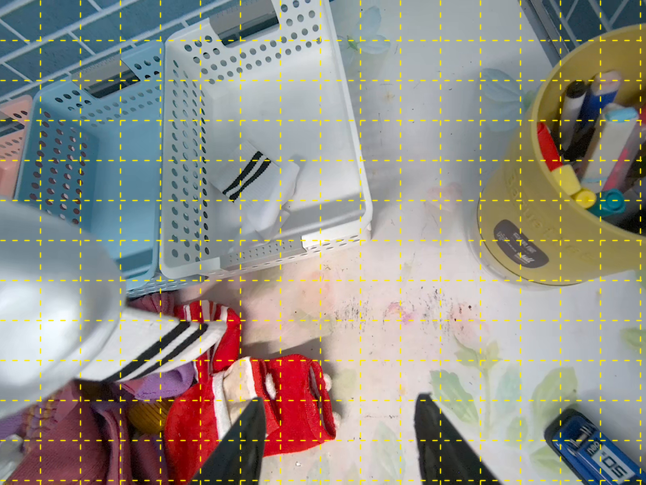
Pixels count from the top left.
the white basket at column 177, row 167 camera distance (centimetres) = 32.4
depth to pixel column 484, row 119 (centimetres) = 31.8
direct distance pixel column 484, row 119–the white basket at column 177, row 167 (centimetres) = 36.2
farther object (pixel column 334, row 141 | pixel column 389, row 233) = pixel column 334, row 141
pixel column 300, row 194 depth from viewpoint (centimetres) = 34.8
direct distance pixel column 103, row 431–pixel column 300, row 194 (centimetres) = 31.0
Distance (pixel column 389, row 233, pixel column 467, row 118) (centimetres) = 16.1
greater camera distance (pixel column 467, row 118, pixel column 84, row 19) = pixel column 84, row 19
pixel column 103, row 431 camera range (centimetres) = 27.4
